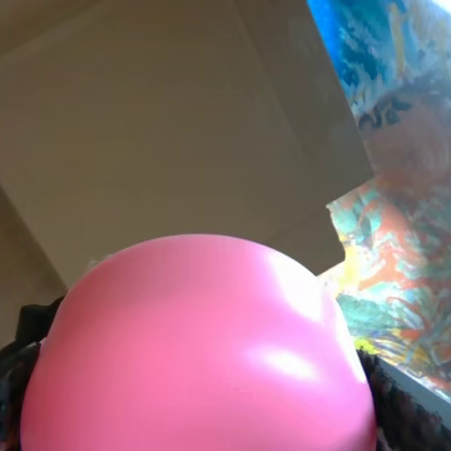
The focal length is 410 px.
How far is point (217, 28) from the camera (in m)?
0.851
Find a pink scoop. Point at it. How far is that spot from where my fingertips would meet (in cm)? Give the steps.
Where the fingertips would meet: pixel (201, 370), depth ≈ 9.5 cm
Pink scoop: pixel (199, 361), depth ≈ 7.0 cm
Forward = object depth - fingertip depth = 7.0 - 9.5 = -2.5 cm
Right of the fingertips ≈ 0.0 cm
Down from the fingertips ≈ -1.0 cm
Distance = √(forward² + right² + down²) = √((-2.5)² + 0.0² + (-1.0)²) = 2.7 cm
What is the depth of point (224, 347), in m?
0.072
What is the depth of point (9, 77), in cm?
86.5
